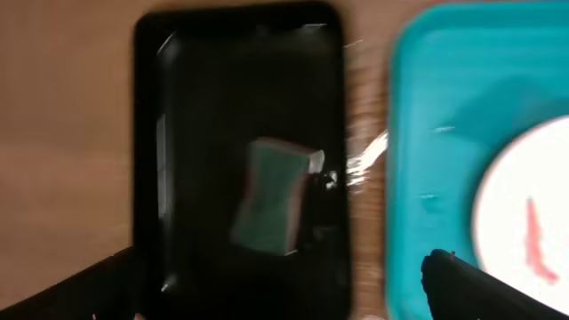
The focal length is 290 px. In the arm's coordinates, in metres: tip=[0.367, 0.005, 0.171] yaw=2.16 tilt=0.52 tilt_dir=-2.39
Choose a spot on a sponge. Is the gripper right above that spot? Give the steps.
Sponge: at (270, 197)
Going straight down, the gripper lands at: (301, 207)
Error right in the image ≈ -0.026 m
Error up in the image ≈ 0.009 m
Image right, in the arm's axes = (cos(yaw), sin(yaw)) = (cos(2.16), sin(2.16)) = (-0.556, 0.831)
Image up, in the arm's axes = (-sin(yaw), cos(yaw)) = (-0.831, -0.556)
Move = error right * image right + error up * image up = -0.026 * (-0.556, 0.831) + 0.009 * (-0.831, -0.556) = (0.007, -0.027) m
Goal = tip + move = (0.367, 0.005) + (0.007, -0.027) = (0.374, -0.022) m
Length of the move = sqrt(0.007^2 + (-0.027)^2) = 0.028 m
Lined up (within 0.02 m)? 0.028 >= 0.02, so no
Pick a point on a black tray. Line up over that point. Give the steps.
Black tray: at (204, 98)
Going straight down, the gripper lands at: (301, 207)
Error right in the image ≈ -0.093 m
Error up in the image ≈ 0.103 m
Image right, in the arm's axes = (cos(yaw), sin(yaw)) = (cos(2.16), sin(2.16)) = (-0.556, 0.831)
Image up, in the arm's axes = (-sin(yaw), cos(yaw)) = (-0.831, -0.556)
Move = error right * image right + error up * image up = -0.093 * (-0.556, 0.831) + 0.103 * (-0.831, -0.556) = (-0.034, -0.135) m
Goal = tip + move = (0.367, 0.005) + (-0.034, -0.135) = (0.333, -0.130) m
Length of the move = sqrt((-0.034)^2 + (-0.135)^2) = 0.139 m
Already lined up (within 0.02 m)? 0.139 >= 0.02, so no
